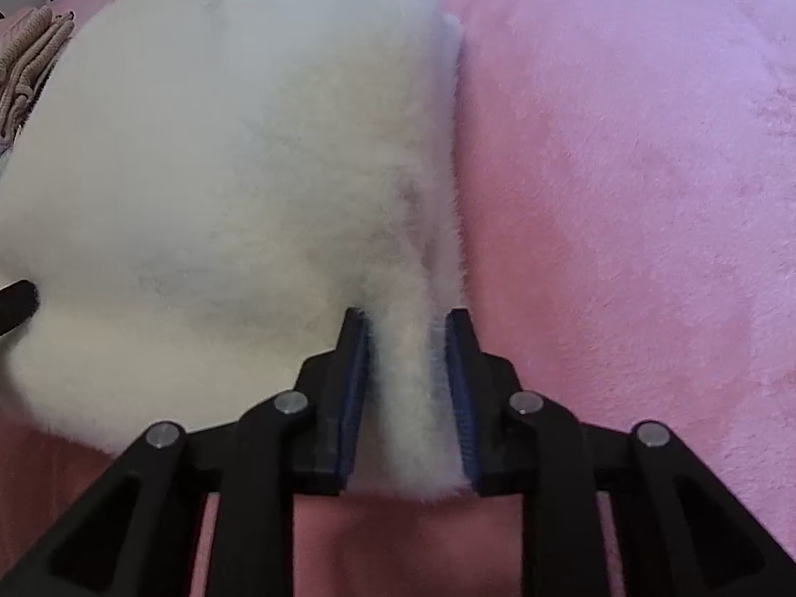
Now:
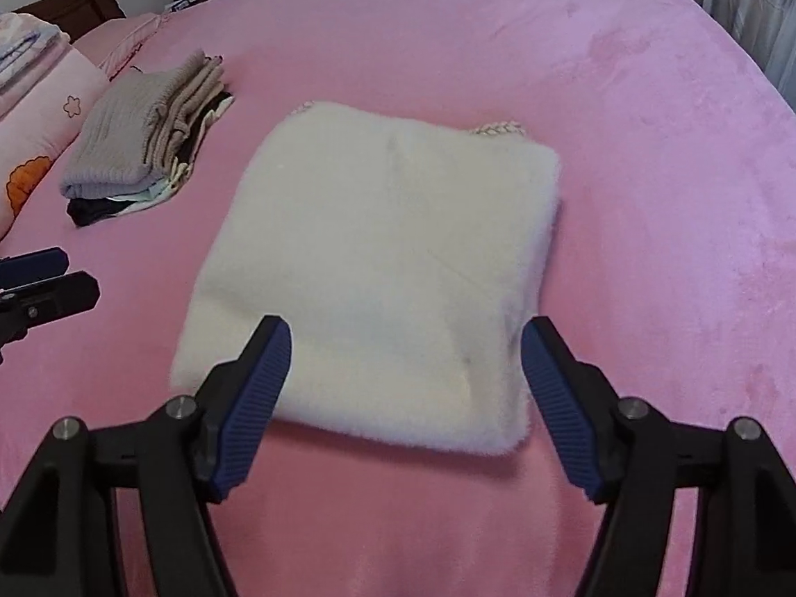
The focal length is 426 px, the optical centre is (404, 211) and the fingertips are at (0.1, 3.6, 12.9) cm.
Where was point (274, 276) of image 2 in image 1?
[57, 220]
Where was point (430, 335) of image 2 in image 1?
[265, 266]
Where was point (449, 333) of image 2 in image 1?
[298, 257]
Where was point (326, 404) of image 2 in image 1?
[100, 411]
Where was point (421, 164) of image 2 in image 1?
[250, 18]
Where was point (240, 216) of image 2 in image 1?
[26, 144]
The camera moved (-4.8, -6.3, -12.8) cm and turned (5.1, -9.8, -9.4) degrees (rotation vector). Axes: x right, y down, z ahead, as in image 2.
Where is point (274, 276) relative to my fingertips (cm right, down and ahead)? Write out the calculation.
Same point in image 1: (57, 220)
Lens distortion: too large to triangulate
Estimated depth ≈ 30.7 cm
Right of the camera ≈ -9.8 cm
Down from the camera ≈ 4.9 cm
From the fingertips = (right, down, depth) - fingertips = (-9.8, 4.9, 30.7) - (0.1, 3.6, 12.9) = (-9.9, 1.3, 17.8) cm
Between the fingers? no
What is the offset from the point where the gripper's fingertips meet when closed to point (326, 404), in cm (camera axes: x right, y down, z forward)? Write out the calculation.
Same point in image 1: (100, 411)
Lens distortion: too large to triangulate
Estimated depth ≈ 24.9 cm
Right of the camera ≈ -5.0 cm
Down from the camera ≈ 12.4 cm
From the fingertips = (right, down, depth) - fingertips = (-5.0, 12.4, 24.9) - (0.1, 3.6, 12.9) = (-5.1, 8.8, 12.0) cm
Between the fingers? no
